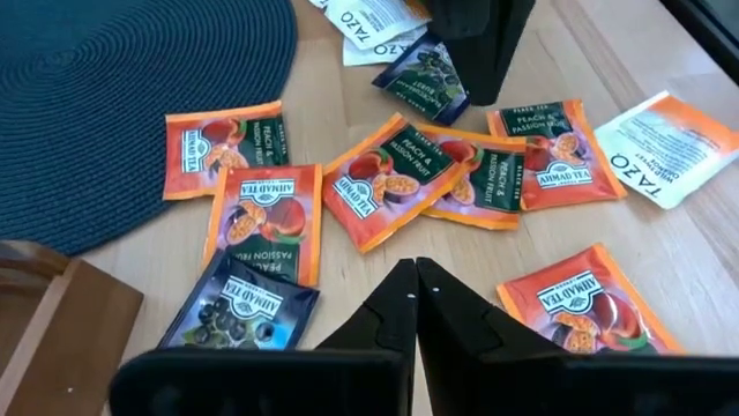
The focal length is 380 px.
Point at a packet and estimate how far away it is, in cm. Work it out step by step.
Pixel: (226, 138)
Opposite edges: (166, 158), (285, 143)
Apparent span = √((285 - 166)² + (158 - 143)²) = 120 px
True span ≈ 7.6 cm
Distance from the camera = focal length × true span / apparent span = 380 × 7.6 / 120 = 24.1 cm
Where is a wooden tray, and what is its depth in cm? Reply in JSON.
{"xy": [67, 306], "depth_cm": 15.3}
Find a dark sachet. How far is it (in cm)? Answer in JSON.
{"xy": [247, 310], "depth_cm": 18.7}
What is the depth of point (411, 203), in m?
0.211
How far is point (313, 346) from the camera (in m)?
0.183
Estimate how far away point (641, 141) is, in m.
0.237
